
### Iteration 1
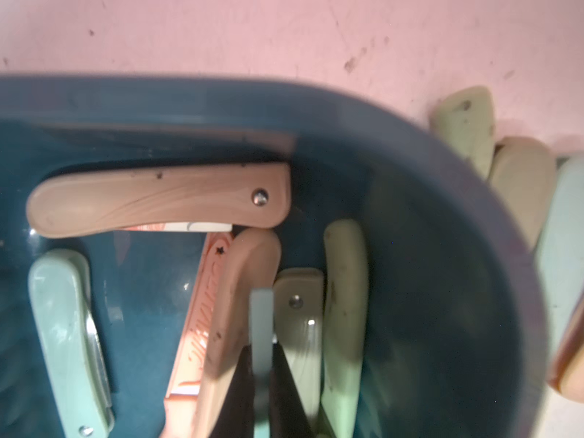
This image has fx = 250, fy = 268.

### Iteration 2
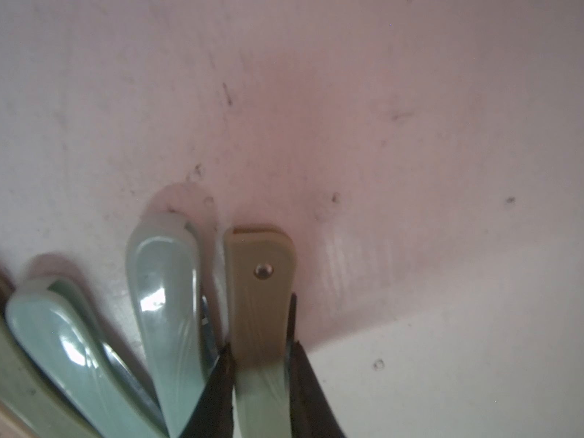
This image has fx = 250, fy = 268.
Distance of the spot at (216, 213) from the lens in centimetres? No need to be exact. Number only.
7
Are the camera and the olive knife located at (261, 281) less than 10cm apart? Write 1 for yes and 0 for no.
1
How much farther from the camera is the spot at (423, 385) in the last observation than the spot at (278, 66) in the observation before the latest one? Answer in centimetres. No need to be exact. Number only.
2
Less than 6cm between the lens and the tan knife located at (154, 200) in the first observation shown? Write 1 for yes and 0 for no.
0
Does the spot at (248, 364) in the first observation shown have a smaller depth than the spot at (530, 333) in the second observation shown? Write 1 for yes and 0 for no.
1
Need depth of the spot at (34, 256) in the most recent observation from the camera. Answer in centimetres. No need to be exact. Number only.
7
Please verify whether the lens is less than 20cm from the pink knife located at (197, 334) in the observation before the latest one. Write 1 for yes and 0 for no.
1
